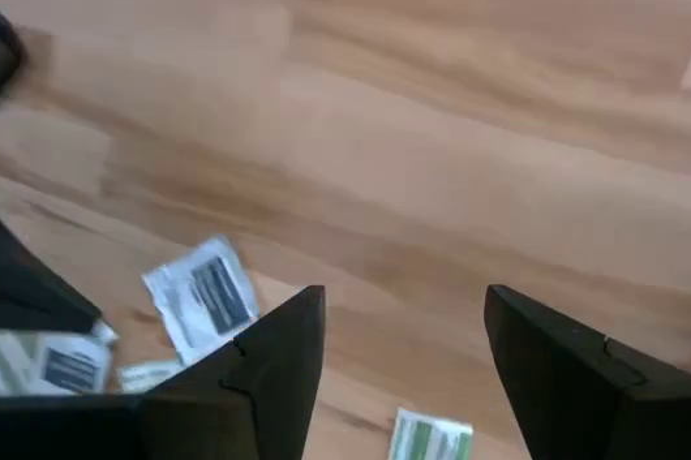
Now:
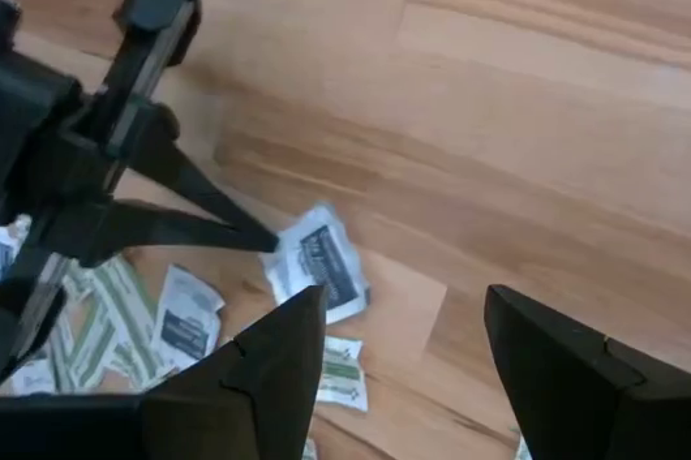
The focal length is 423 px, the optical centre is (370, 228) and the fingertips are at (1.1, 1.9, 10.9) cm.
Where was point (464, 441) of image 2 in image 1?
[354, 437]
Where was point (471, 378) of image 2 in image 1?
[357, 381]
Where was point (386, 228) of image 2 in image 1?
[281, 258]
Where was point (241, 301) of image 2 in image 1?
[133, 332]
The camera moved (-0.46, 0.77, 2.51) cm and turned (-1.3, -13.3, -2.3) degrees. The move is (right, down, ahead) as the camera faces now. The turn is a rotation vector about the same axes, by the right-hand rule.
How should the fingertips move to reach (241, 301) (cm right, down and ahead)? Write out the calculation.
Same point in image 1: (133, 332)
Lens distortion: small
Corrected for the turn = (133, 332) rotated by (1.3, 13.3, 2.3) degrees = (247, 306)
Parallax in x = 247 - 241 = 6 px, too small to triangulate
Depth: about 22.8 cm
Right of the camera = (x - centre x) * depth / focal length = (241 - 370) * 22.8 / 423 = -7.0 cm
Down from the camera = (y - centre y) * depth / focal length = (301 - 228) * 22.8 / 423 = 3.9 cm
Offset = (right, down, depth) - fingertips = (-7.0, 3.9, 22.8) - (1.1, 1.9, 10.9) = (-8.1, 2.0, 11.9) cm
If I closed now, would that point be between the fingertips? no
